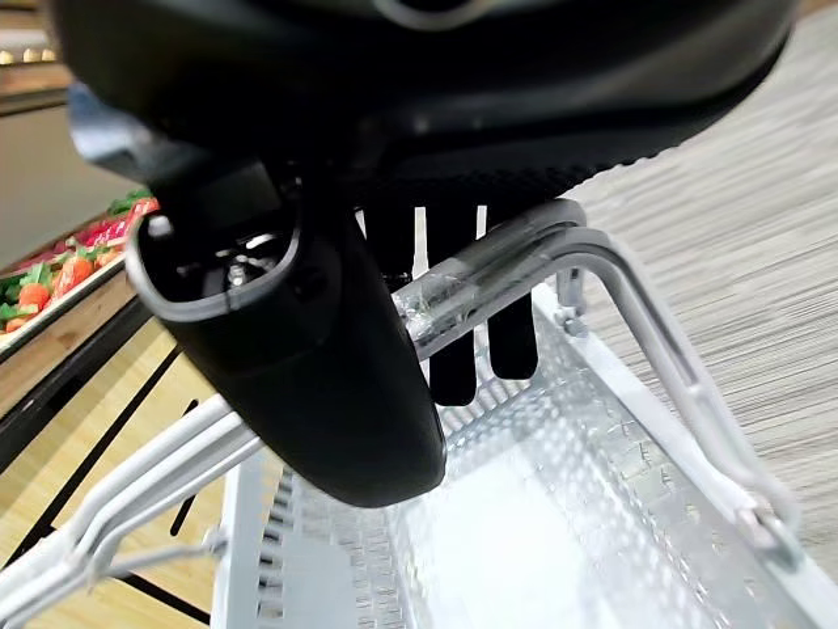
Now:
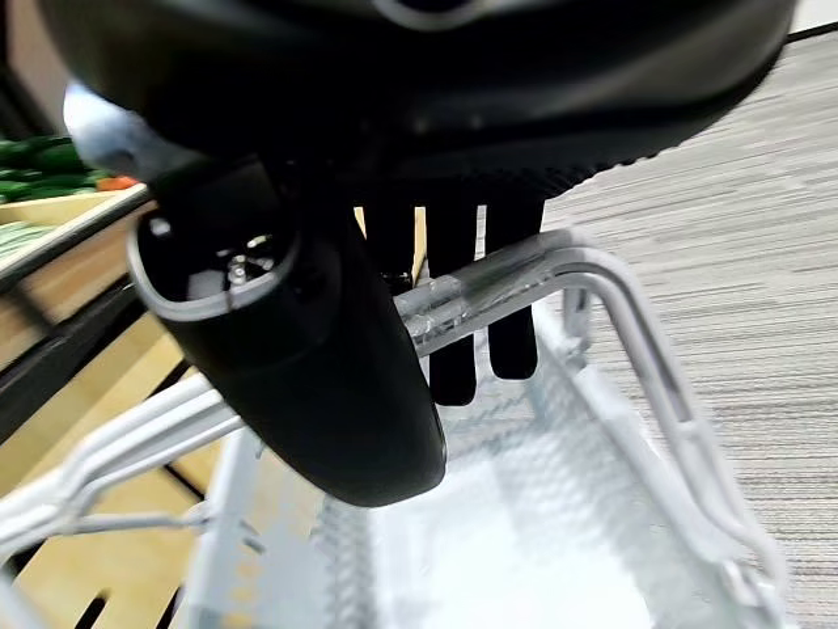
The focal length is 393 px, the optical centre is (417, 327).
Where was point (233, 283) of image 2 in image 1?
on the gripper
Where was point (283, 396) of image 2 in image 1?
on the gripper
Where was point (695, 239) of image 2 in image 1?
hidden
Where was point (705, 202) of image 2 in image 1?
hidden
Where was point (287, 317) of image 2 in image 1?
on the gripper
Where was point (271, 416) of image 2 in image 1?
on the gripper
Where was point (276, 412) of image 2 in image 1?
on the gripper
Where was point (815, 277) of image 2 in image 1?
hidden
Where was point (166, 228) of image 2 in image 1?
on the gripper
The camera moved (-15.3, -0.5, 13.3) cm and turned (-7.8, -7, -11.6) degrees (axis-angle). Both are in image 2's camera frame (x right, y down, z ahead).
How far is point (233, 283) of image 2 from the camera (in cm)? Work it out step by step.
Match in image 1: it moves with the camera, so can't triangulate
Estimated depth ≈ 5.5 cm
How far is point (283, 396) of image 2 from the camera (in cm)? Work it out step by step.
Match in image 1: it moves with the camera, so can't triangulate
Estimated depth ≈ 6.4 cm
